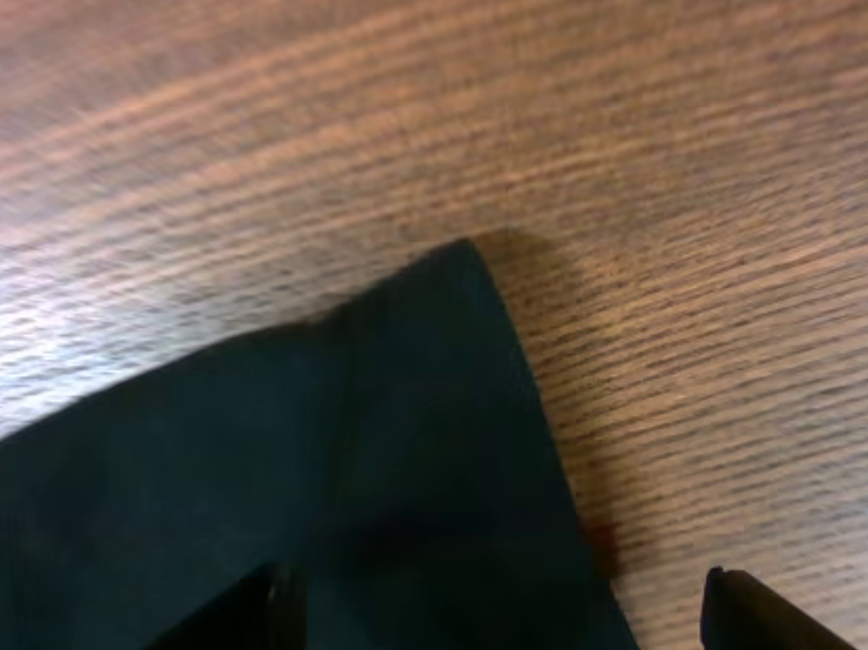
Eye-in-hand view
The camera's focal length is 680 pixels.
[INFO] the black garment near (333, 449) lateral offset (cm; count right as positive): -2.7
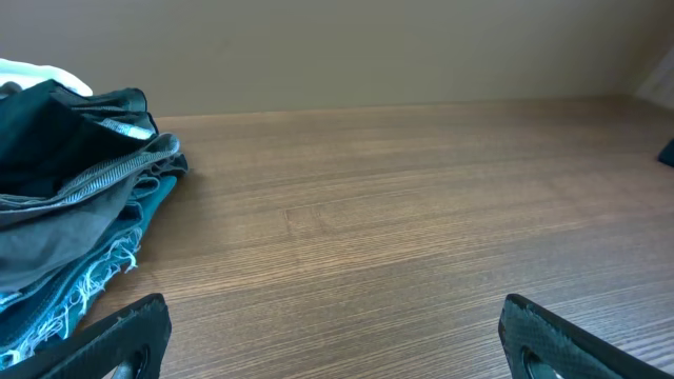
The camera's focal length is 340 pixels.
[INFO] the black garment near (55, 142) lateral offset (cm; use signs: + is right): -20.9
